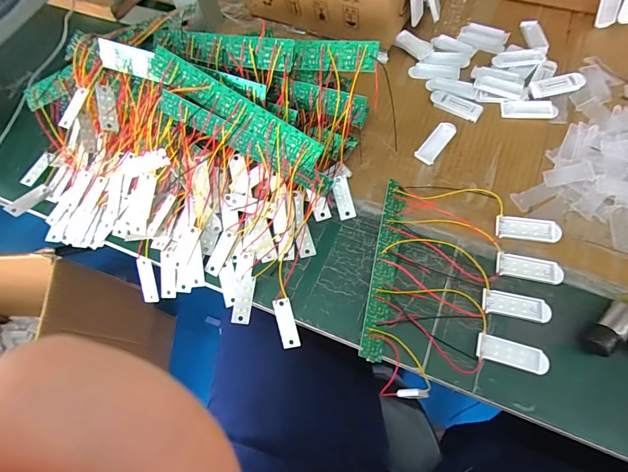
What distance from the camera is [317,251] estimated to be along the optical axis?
1.181 feet

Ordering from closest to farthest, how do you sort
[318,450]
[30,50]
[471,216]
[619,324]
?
[619,324], [471,216], [318,450], [30,50]

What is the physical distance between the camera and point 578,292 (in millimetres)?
328

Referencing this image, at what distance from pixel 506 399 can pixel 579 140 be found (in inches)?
10.59

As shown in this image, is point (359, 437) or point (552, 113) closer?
point (552, 113)

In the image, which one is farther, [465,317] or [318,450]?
[318,450]

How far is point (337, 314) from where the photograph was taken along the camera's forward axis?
1.094ft

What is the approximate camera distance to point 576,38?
45.1 centimetres

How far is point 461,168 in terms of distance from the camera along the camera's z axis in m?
0.383

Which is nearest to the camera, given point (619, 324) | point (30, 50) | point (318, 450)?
point (619, 324)

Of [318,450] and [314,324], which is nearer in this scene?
[314,324]

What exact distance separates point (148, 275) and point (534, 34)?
1.791 ft

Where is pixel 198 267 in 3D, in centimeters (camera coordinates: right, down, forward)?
(-11.4, 3.1, 35.5)

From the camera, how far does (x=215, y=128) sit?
0.334 meters

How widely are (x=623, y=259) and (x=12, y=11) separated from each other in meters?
0.744

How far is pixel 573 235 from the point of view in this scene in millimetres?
347

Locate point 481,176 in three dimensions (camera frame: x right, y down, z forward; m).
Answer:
(0.176, -0.062, 0.378)

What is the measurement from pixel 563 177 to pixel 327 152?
0.774ft

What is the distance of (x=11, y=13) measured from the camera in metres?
0.453

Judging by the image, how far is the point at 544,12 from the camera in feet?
1.565

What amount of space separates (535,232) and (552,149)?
0.336ft

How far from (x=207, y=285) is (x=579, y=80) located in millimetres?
461

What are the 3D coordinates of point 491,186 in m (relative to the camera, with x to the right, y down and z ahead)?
(0.185, -0.051, 0.373)
